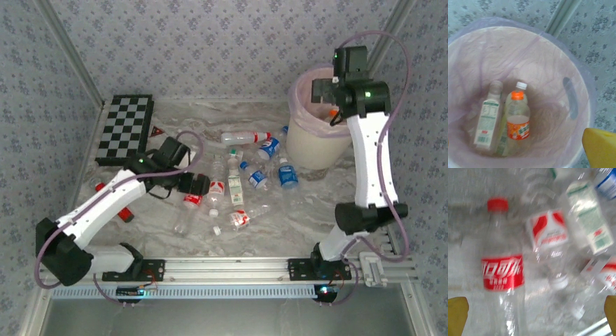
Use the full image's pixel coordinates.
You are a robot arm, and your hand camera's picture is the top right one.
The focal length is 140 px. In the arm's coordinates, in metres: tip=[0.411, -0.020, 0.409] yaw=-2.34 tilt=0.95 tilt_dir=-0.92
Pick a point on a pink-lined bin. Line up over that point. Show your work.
Pink-lined bin: at (506, 38)
Where the gripper would land: (493, 151)
Gap right in the image ≈ 0.007 m
Gap up in the image ≈ 0.204 m
Image right, in the arm's axes = (cos(yaw), sin(yaw)) = (cos(-2.34), sin(-2.34)) = (-0.696, -0.718)
Image up, in the arm's axes = (-sin(yaw), cos(yaw)) = (0.718, -0.696)
Move = gap right × image right + gap up × image up = 0.007 × (-0.696, -0.718) + 0.204 × (0.718, -0.696) = (0.142, -0.147) m
Goal = tip + move = (0.411, -0.020) + (0.142, -0.147) = (0.553, -0.167) m
Length of the move = √(0.142² + (-0.147)²) = 0.204 m
Lined up before the move (within 0.02 m)? 0.204 ≥ 0.02, so no
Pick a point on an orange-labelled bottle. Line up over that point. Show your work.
Orange-labelled bottle: at (517, 122)
Where the gripper would land: (493, 151)
Gap right in the image ≈ 0.052 m
Gap up in the image ≈ 0.060 m
Image right, in the arm's axes = (cos(yaw), sin(yaw)) = (cos(-2.34), sin(-2.34)) = (-0.696, -0.718)
Image up, in the arm's axes = (-sin(yaw), cos(yaw)) = (0.718, -0.696)
Move = gap right × image right + gap up × image up = 0.052 × (-0.696, -0.718) + 0.060 × (0.718, -0.696) = (0.007, -0.079) m
Goal = tip + move = (0.411, -0.020) + (0.007, -0.079) = (0.418, -0.099) m
Length of the move = √(0.007² + (-0.079)²) = 0.079 m
Lined up before the move (within 0.02 m)? 0.079 ≥ 0.02, so no
